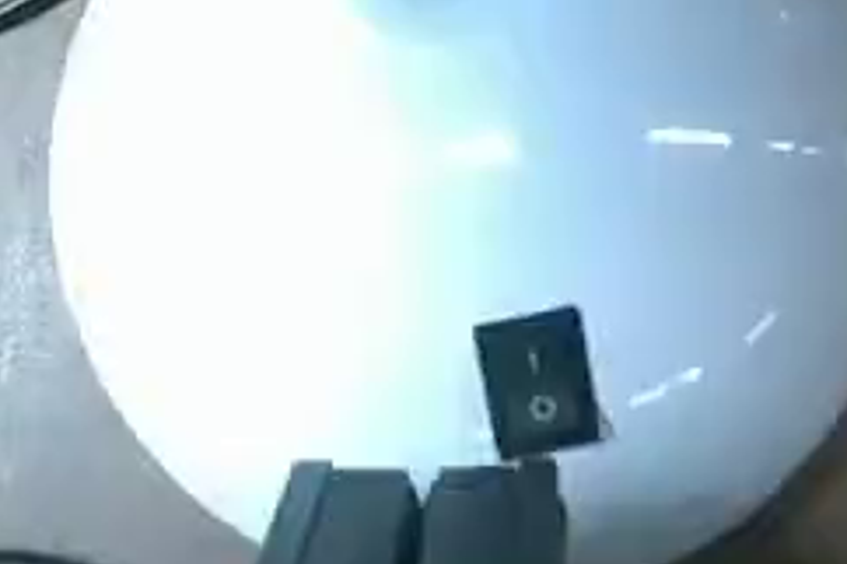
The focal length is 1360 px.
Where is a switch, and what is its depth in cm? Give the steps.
Position in the image: (537, 380)
Edges: (483, 394), (590, 375)
Size in the image = sqrt((590 - 483)^2 + (394 - 375)^2) = 109 px
Actual size ≈ 1.5 cm
Distance = focal length * actual size / size in the image = 1360 * 1.5 / 109 = 18.7 cm
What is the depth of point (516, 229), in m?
0.217
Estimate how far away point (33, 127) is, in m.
0.228
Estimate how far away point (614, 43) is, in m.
0.223
